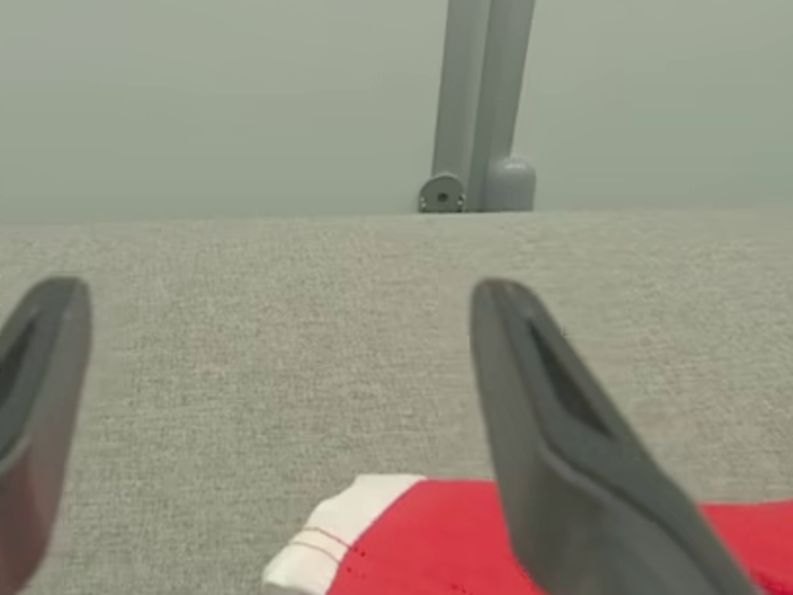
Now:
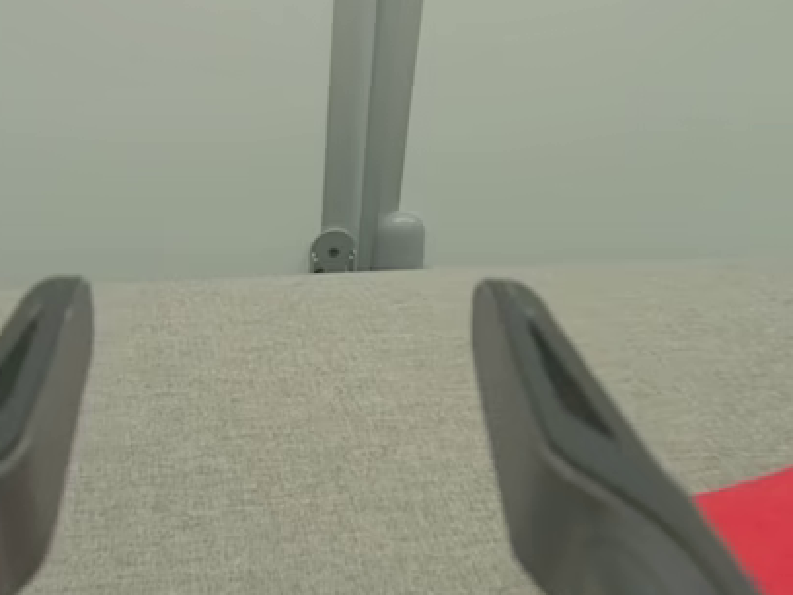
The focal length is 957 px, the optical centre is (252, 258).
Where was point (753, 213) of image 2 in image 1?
out of view
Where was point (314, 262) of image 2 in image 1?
[423, 205]
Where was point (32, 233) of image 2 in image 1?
[144, 172]
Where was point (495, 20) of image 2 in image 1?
out of view
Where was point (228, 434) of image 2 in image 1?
[379, 362]
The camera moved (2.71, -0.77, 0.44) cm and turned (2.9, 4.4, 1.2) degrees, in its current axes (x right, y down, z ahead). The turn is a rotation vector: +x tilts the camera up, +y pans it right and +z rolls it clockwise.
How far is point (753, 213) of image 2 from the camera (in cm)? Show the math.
Match in image 1: out of view, so can't triangulate
Depth: about 81.2 cm
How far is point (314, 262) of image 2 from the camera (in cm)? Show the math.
Match in image 1: (423, 205)
Lens distortion: small
Corrected for the turn = (423, 205) rotated by (-2.9, -4.4, -1.2) degrees = (347, 251)
Disparity in x = 347 - 314 = 33 px
Pixels from centre = 347 - 252 = 95 px
Depth = (focal length * move right - pixels from centre * move ahead) / disparity = (957 * 2.71 - 95 * 0.44) / 33 = (2593.47 - 41.8) / 33 = 2551.67 / 33 = 77.3 cm
